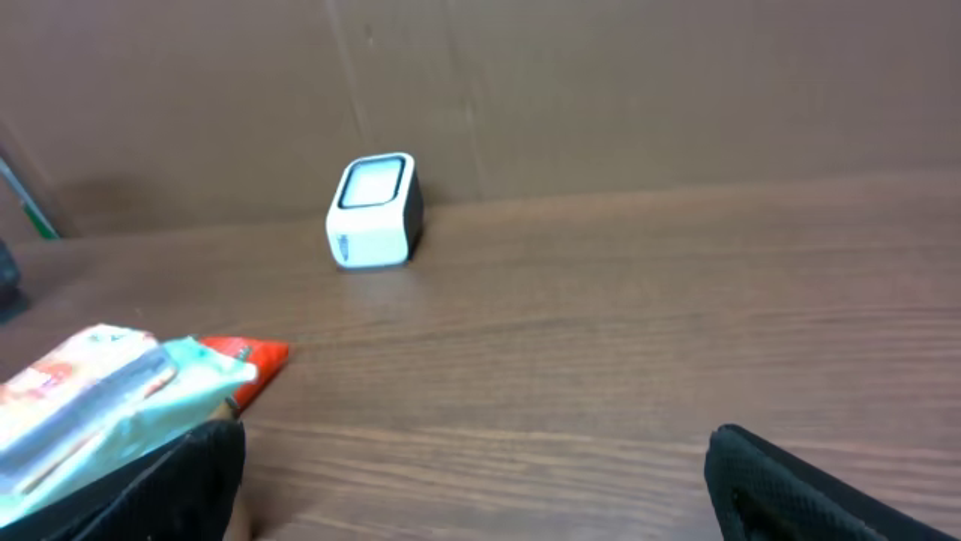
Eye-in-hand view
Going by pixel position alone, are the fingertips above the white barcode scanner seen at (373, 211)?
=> No.
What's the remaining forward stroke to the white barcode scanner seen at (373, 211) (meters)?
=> 0.424 m.
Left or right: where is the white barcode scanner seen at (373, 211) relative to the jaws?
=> Left.
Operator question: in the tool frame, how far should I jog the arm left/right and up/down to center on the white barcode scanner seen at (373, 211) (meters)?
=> Left: 0.113 m / down: 0.089 m.
